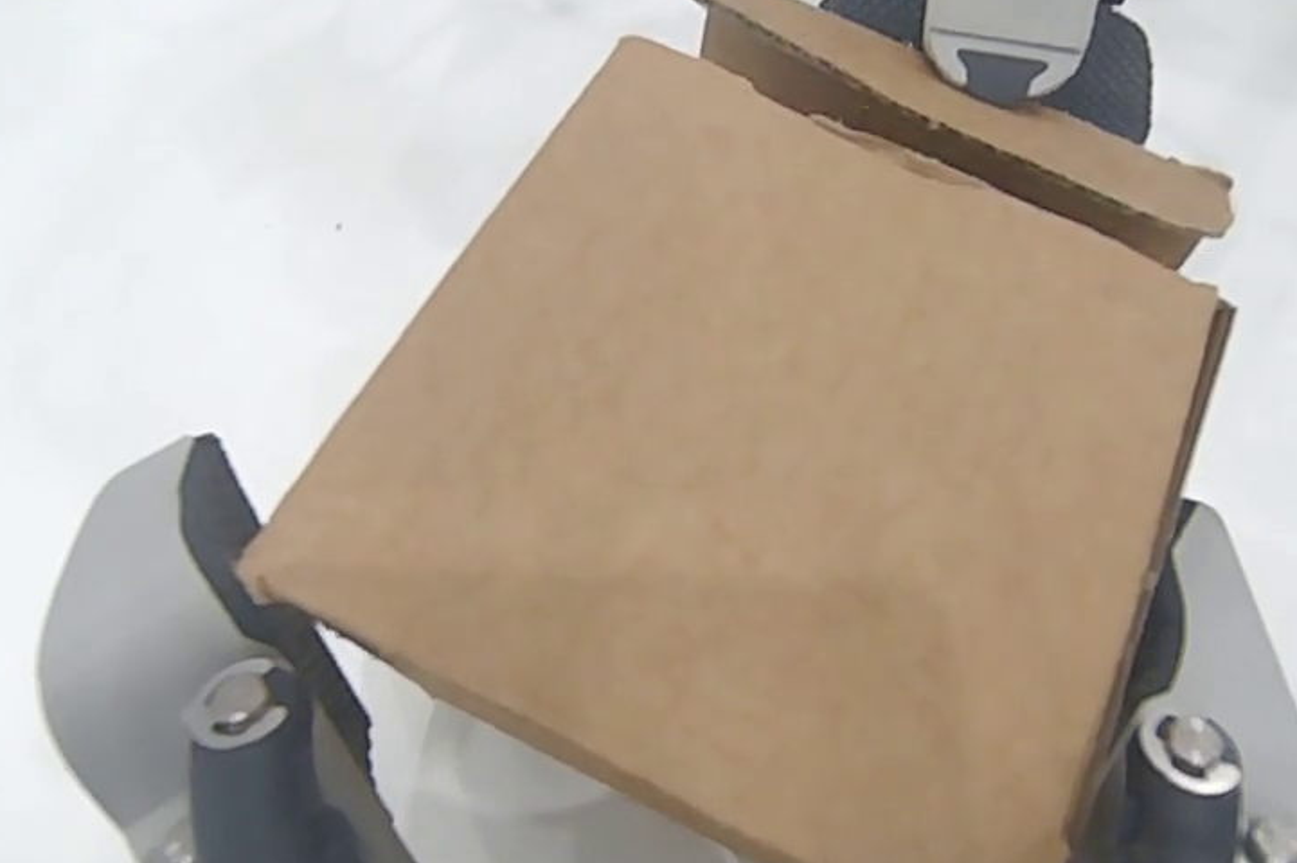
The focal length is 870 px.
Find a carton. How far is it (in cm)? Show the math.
Position in the image: (767, 470)
Edges: (439, 286), (1148, 589)
Apparent span = √((1148 - 439)² + (589 - 286)²) = 771 px
Physical span ≈ 8.5 cm
Depth = focal length · physical span / apparent span = 870 · 8.5 / 771 = 9.6 cm
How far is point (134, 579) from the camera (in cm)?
8.3
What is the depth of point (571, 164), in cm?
10.4
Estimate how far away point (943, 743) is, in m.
0.084
